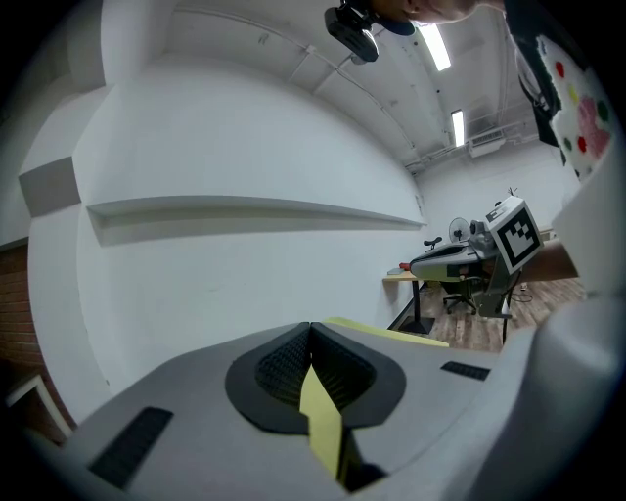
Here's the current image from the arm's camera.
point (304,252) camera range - 1.02 meters
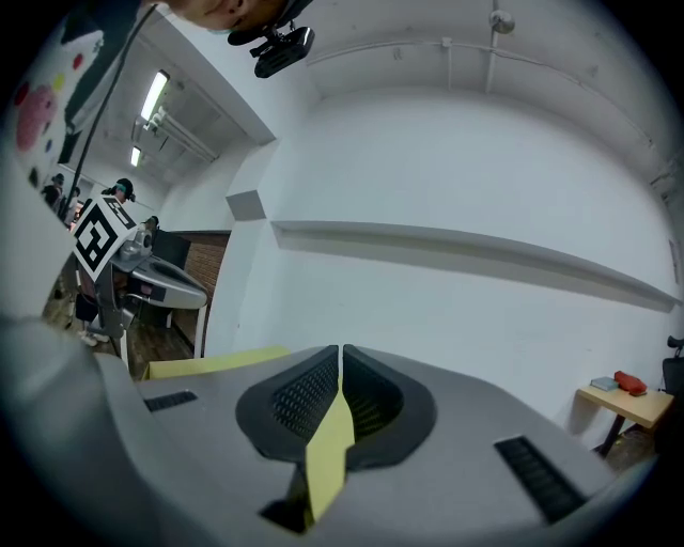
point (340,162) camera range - 0.92 meters
